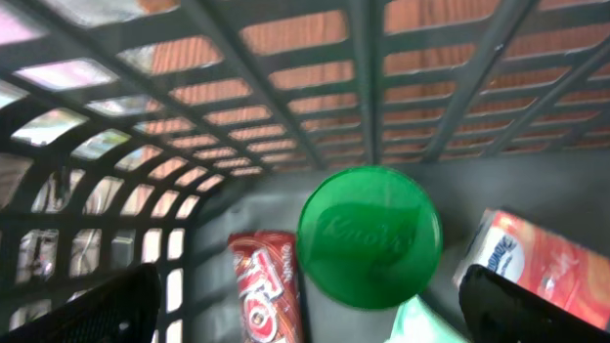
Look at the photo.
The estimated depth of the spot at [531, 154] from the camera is 205 millimetres.
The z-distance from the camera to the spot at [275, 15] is 74 millimetres.
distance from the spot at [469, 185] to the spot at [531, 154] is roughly 43 millimetres
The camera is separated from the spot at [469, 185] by 213 millimetres.
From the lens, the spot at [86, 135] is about 137 millimetres away.
